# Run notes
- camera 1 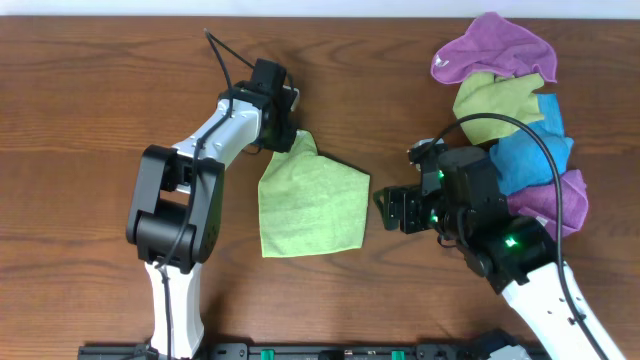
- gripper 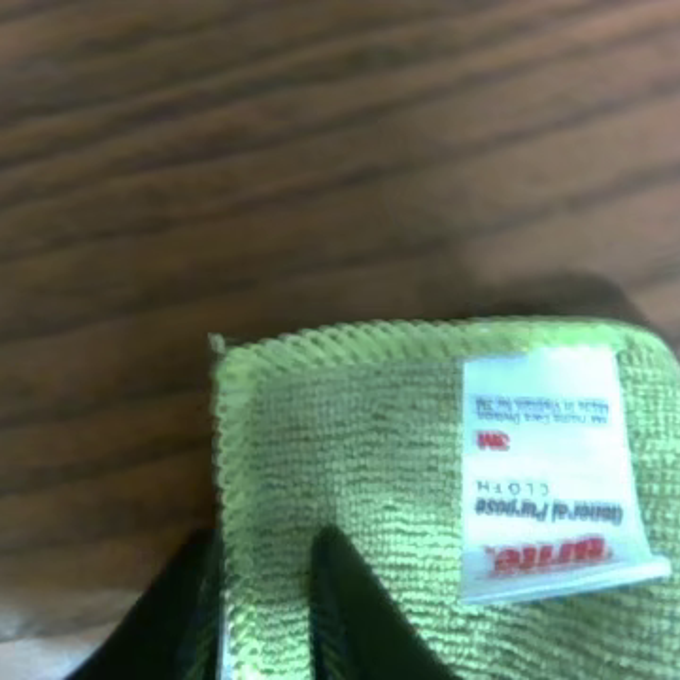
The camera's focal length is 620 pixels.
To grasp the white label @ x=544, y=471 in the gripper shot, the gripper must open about 2.5 cm.
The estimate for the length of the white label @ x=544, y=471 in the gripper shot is 3.7 cm.
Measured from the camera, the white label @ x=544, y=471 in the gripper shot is 9.0 cm away.
